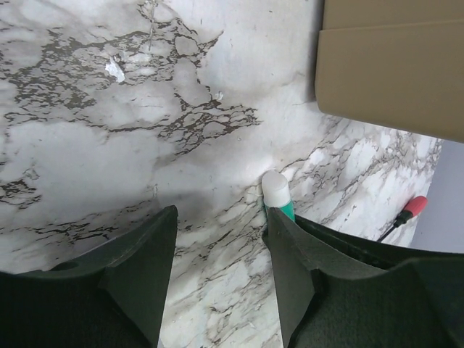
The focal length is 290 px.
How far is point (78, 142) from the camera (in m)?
0.112
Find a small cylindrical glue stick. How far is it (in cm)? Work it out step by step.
Pixel: (274, 184)
Opposite edges: (264, 198), (289, 194)
Apparent size = √((289 - 264)² + (198 - 194)²) = 25 px
Physical size ≈ 1.7 cm
Depth = focal length · physical size / apparent size = 290 · 1.7 / 25 = 19.7 cm
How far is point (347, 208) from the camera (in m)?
0.321
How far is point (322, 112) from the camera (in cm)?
20.6
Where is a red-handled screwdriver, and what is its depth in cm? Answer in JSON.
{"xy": [417, 203], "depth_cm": 49.8}
